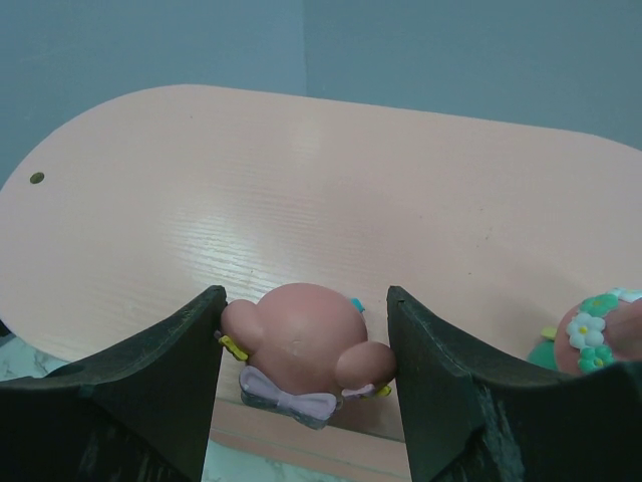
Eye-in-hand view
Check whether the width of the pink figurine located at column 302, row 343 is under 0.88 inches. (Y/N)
N.
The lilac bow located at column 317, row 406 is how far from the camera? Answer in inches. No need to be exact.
5
